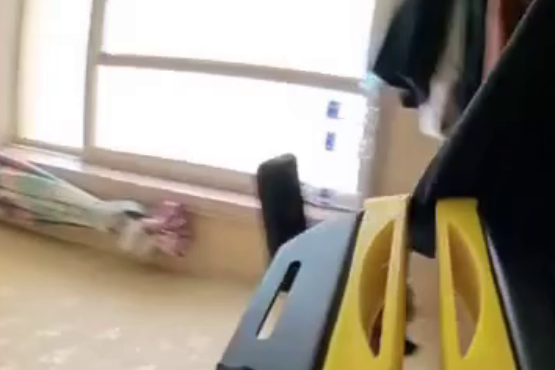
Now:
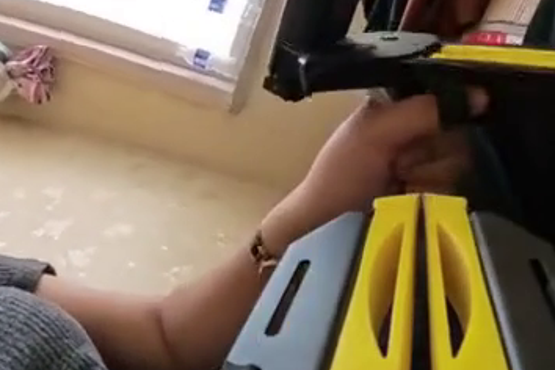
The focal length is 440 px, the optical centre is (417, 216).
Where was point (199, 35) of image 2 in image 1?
[321, 174]
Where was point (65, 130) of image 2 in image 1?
[208, 276]
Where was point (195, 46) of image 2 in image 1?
[319, 185]
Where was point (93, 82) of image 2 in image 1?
[227, 232]
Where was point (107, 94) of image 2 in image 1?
[243, 239]
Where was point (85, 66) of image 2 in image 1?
[217, 219]
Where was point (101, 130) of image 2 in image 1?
[242, 272]
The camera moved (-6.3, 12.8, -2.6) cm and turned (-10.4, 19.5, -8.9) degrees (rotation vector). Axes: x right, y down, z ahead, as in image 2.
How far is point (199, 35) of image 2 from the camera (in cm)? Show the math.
In image 1: (321, 174)
Lens distortion: too large to triangulate
Depth by eye ≈ 162.5 cm
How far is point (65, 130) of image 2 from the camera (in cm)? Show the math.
In image 1: (208, 276)
Lens distortion: too large to triangulate
Depth by eye ≈ 151.9 cm
